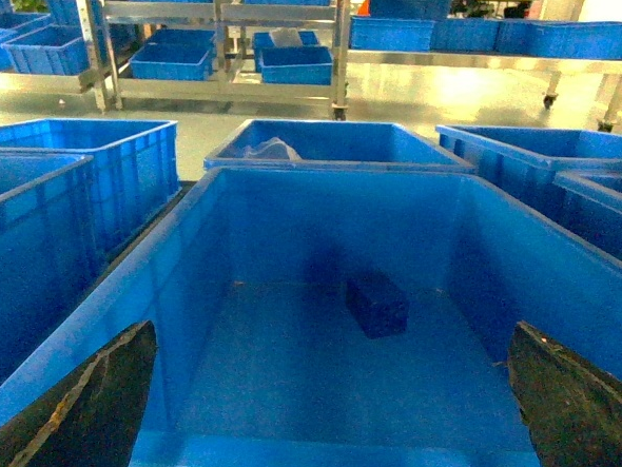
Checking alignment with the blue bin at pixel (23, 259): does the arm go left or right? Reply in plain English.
Compared with the jaws, the blue bin at pixel (23, 259) is off to the left.
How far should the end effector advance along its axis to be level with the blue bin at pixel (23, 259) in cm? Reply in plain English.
Looking down the gripper's axis, the fingertips are behind the blue bin at pixel (23, 259) by 27.3cm.
